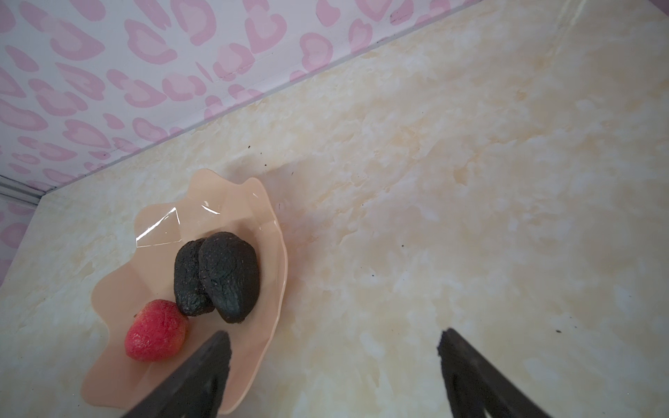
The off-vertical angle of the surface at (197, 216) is 48°.
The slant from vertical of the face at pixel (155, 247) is 44°.
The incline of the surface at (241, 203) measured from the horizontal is 43°.
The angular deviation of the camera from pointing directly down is 30°.
